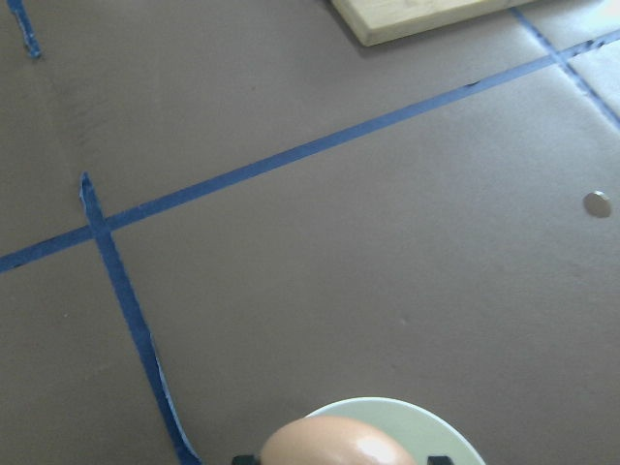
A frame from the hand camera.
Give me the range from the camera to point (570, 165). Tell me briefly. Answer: About 34.9 centimeters.
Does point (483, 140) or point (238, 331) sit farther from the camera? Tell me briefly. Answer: Point (483, 140).
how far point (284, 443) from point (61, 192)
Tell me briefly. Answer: I get 21.0 centimeters.
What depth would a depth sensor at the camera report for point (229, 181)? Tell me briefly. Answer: The camera is 30.1 centimeters from point (229, 181).
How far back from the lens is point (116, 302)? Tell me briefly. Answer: The camera is 25.6 centimeters from point (116, 302).
